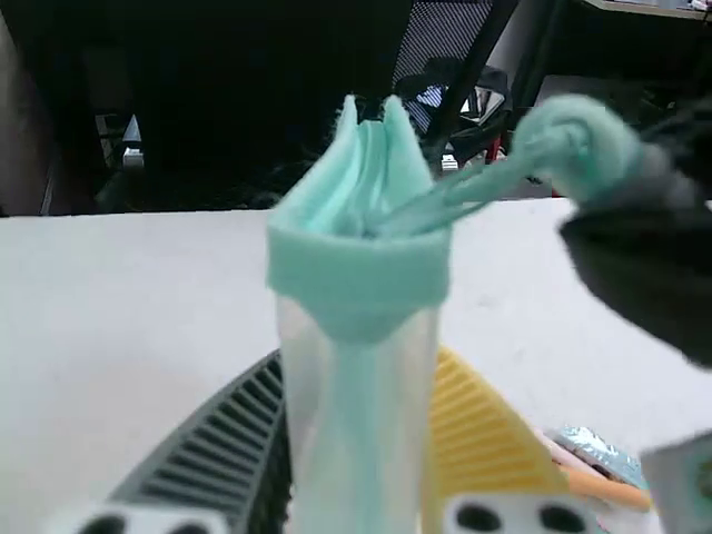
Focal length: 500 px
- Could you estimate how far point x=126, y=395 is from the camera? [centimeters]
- ~28.8 centimeters
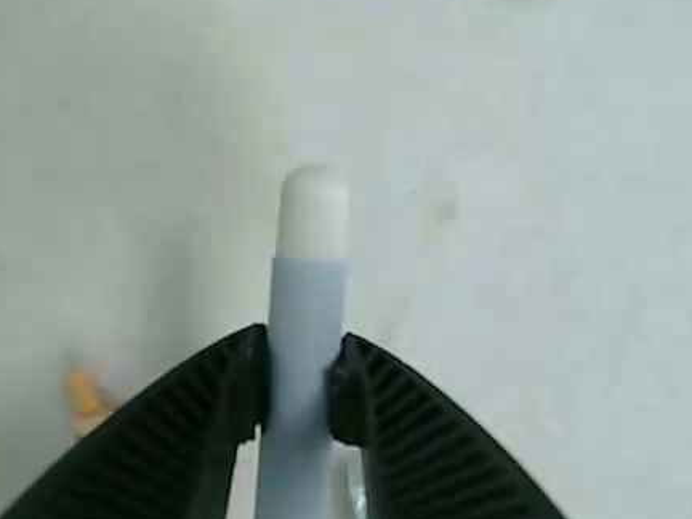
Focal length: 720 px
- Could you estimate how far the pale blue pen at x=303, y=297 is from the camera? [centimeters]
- ~12.9 centimeters
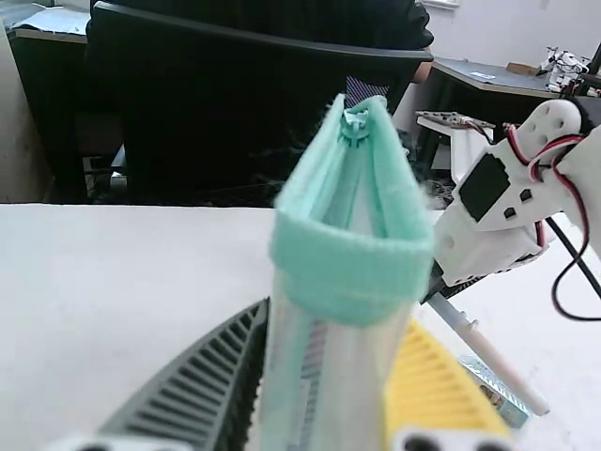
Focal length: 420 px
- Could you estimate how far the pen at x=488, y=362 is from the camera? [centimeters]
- ~28.2 centimeters
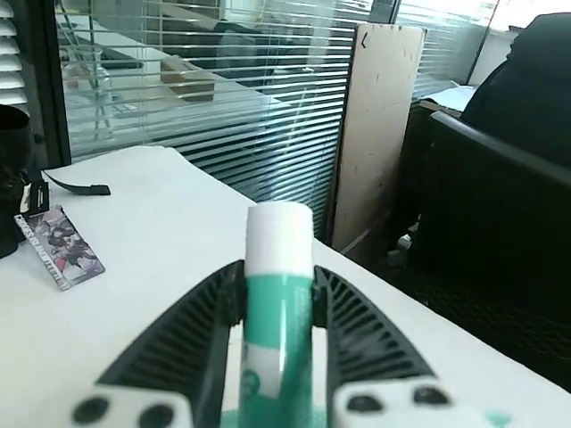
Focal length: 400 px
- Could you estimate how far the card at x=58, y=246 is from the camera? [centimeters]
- ~44.4 centimeters
